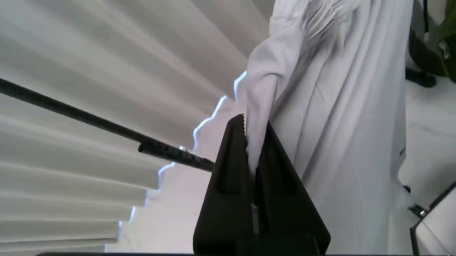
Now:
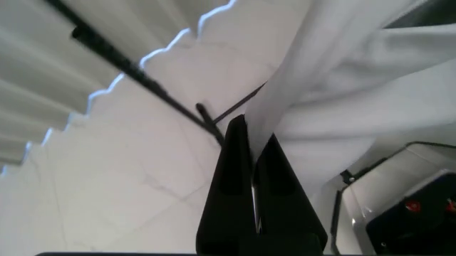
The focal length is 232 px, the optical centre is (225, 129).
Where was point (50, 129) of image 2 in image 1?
[134, 207]
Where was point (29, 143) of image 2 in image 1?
[120, 221]
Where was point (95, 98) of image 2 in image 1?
[164, 172]
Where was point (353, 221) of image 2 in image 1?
out of view
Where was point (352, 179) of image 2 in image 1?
[423, 213]
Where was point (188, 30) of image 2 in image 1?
[225, 96]
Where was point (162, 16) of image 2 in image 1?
[202, 92]
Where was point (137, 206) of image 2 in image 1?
out of view
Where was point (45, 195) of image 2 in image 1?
out of view
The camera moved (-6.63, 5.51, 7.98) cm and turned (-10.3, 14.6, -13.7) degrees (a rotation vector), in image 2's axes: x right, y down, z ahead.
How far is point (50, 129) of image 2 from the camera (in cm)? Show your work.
Same point in image 1: (134, 207)
Lens distortion: small
With the camera's turn undone = (134, 207) rotated by (10.3, -14.6, 13.7) degrees = (48, 138)
Parallax in y = 138 - 129 = 9 px, too small to triangulate
Depth by eye ≈ 131.9 cm
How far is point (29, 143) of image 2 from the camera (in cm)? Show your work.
Same point in image 1: (120, 221)
Lens distortion: small
With the camera's turn undone = (120, 221) rotated by (10.3, -14.6, 13.7) degrees = (28, 150)
Parallax in y = 150 - 143 = 7 px, too small to triangulate
Depth by eye ≈ 132.6 cm
